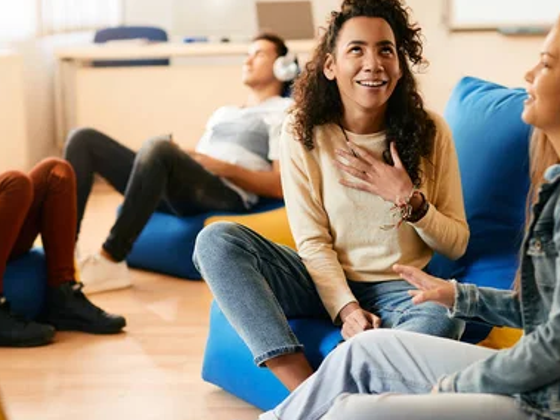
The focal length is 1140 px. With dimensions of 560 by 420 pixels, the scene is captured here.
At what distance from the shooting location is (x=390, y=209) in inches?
104

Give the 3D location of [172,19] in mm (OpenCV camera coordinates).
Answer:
(-773, -1359, 8191)

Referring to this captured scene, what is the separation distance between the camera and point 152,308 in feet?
13.2

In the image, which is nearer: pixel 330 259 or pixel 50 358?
pixel 330 259

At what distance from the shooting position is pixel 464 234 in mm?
2676

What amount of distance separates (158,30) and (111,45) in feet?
1.36

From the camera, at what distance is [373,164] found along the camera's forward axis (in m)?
2.65

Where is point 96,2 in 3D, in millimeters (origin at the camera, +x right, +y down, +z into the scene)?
(-1241, -1405, 7740)

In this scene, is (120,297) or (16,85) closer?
(120,297)

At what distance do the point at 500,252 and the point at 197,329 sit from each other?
120 centimetres

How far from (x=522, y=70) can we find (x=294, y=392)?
6.47 meters

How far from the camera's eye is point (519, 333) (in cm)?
271

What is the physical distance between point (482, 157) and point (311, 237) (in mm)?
590

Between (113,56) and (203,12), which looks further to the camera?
(203,12)

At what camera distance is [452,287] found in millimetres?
2083

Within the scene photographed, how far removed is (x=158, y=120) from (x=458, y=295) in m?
5.20

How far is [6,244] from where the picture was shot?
139 inches

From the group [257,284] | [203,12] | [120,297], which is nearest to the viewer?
[257,284]

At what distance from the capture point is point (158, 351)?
349 centimetres

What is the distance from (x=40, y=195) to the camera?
3.72m

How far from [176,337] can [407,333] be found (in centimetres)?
163

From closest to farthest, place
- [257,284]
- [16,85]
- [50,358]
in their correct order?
[257,284]
[50,358]
[16,85]

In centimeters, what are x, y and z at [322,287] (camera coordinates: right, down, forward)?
(10, 18, 261)
